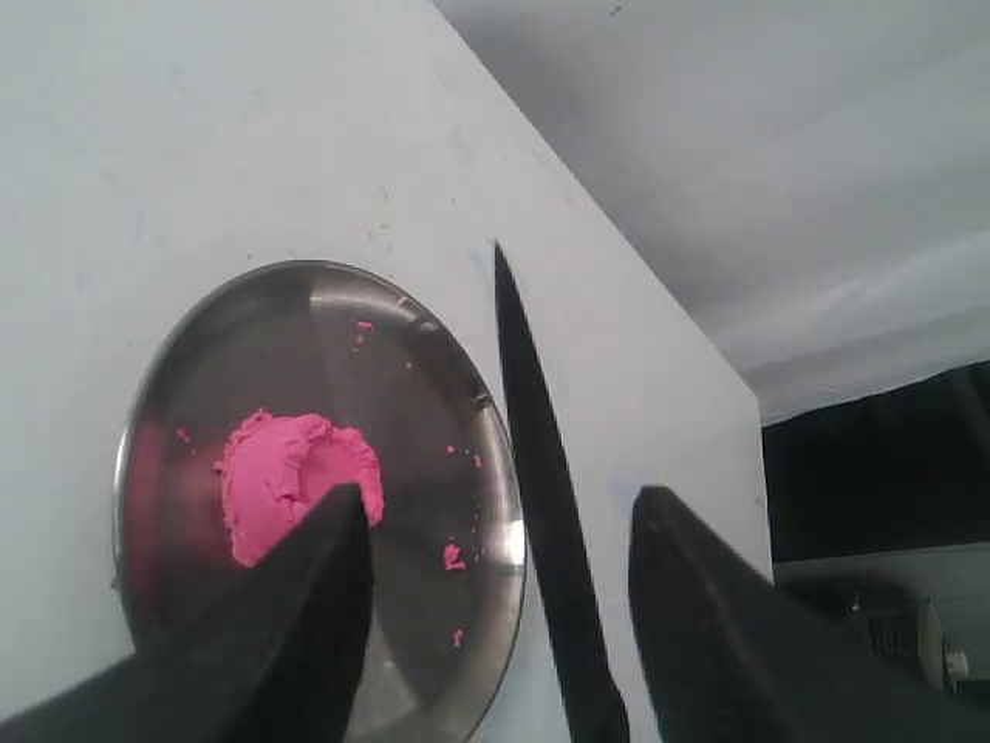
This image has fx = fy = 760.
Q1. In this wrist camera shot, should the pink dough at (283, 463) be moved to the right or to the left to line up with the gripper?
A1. Right.

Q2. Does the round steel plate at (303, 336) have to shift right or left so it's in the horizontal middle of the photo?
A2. Right.

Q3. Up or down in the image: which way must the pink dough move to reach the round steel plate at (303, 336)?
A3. Up.

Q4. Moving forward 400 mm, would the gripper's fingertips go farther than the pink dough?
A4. Yes.

